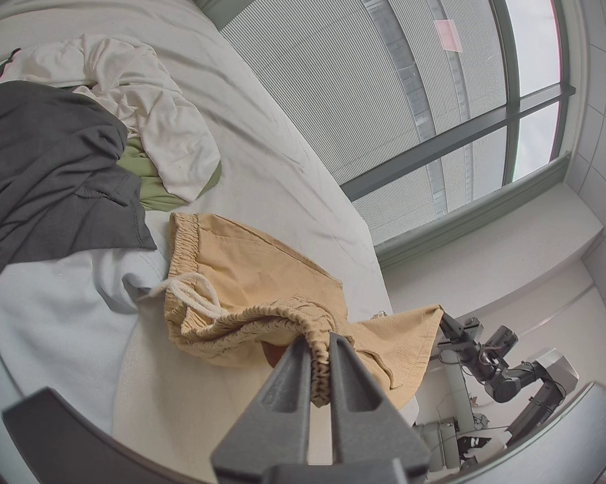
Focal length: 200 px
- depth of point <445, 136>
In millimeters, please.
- 1123 millimeters
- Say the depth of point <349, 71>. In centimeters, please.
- 86.7 centimeters
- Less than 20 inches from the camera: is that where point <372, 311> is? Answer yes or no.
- No
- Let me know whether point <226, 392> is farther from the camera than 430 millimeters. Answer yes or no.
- No
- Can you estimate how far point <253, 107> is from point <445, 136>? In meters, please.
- 1.373 meters
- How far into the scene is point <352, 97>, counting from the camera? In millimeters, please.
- 986 millimeters
